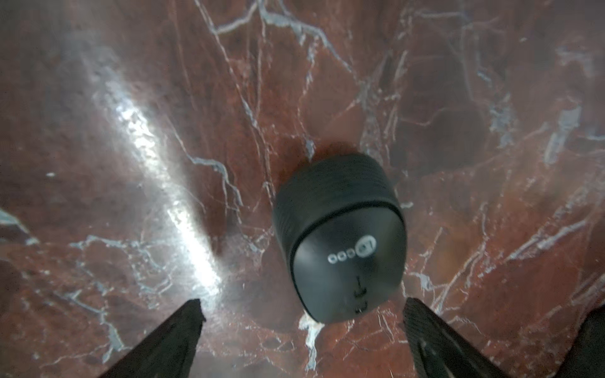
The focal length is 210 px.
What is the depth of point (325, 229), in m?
0.080
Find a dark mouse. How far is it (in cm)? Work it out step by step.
Position in the image: (339, 225)
Endpoints: (285, 258), (402, 215)
Span in pixels = sqrt((402 - 285)**2 + (258 - 215)**2) = 125 px
True span ~ 5.2 cm
Depth = focal length * true span / span in pixels = 210 * 5.2 / 125 = 8.7 cm
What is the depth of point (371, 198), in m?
0.082
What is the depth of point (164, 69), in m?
0.076
